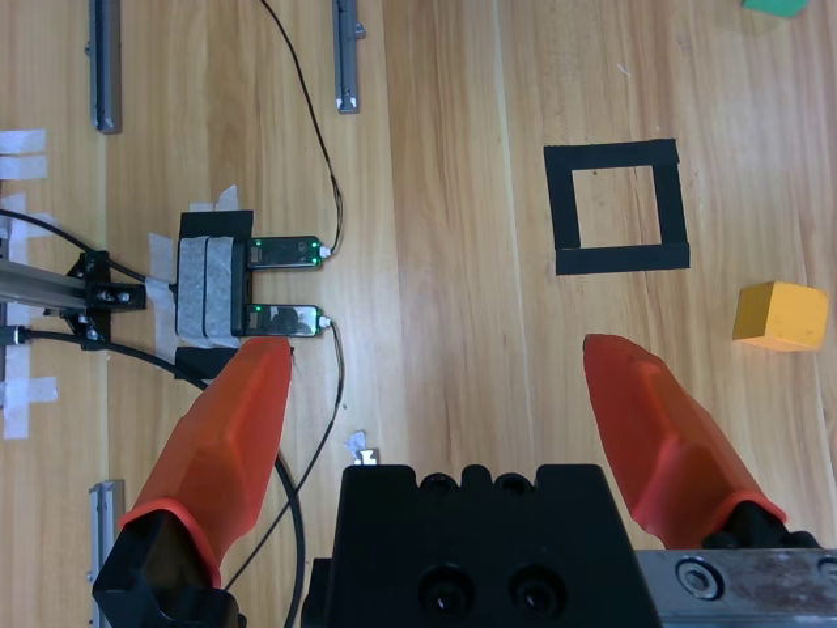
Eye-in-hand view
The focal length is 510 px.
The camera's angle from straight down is 6 degrees.
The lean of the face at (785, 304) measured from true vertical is 88 degrees.
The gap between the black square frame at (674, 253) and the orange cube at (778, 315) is 4.0 cm.
